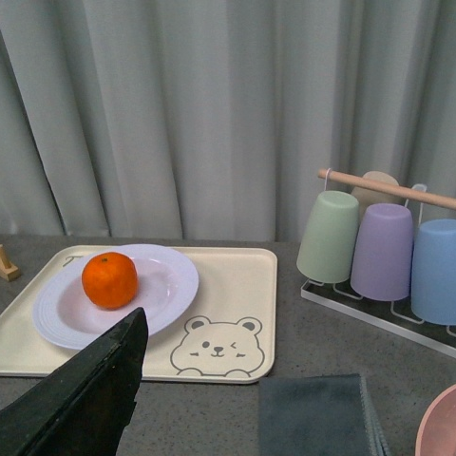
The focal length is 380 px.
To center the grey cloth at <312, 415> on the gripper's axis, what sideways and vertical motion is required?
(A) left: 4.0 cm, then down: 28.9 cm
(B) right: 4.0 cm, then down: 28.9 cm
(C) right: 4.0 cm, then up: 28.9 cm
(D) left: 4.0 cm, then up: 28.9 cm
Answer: (B) right: 4.0 cm, then down: 28.9 cm
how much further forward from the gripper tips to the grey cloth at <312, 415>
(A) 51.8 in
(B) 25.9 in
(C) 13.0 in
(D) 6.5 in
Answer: (D) 6.5 in
